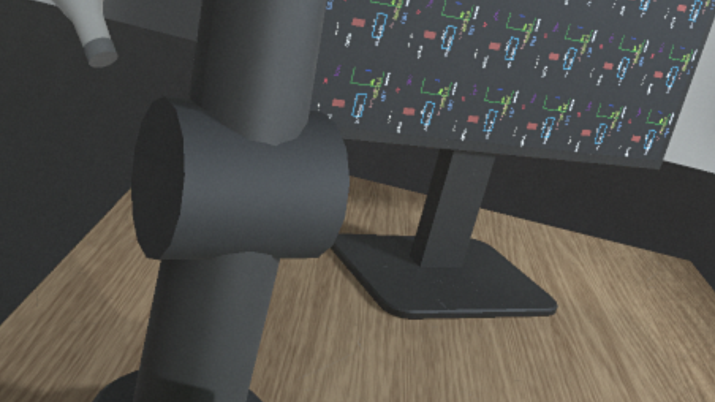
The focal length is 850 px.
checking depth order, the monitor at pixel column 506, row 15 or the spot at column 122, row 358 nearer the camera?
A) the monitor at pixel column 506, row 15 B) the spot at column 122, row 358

B)

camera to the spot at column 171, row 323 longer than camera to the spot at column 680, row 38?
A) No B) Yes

A)

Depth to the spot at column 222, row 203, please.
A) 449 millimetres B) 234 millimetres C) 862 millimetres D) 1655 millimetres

A)

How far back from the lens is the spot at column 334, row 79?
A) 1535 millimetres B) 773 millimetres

B)

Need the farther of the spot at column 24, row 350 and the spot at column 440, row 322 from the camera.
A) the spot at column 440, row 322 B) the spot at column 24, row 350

A)

